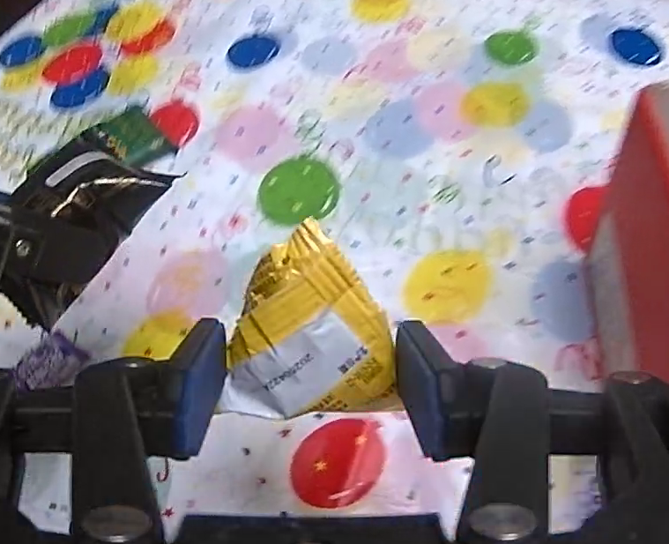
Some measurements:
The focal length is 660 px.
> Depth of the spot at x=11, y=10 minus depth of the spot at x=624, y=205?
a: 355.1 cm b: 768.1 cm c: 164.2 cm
c: 164.2 cm
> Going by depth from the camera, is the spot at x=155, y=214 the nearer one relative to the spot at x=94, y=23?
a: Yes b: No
a: Yes
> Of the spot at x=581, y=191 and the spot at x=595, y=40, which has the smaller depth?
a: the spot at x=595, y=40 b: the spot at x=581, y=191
b: the spot at x=581, y=191
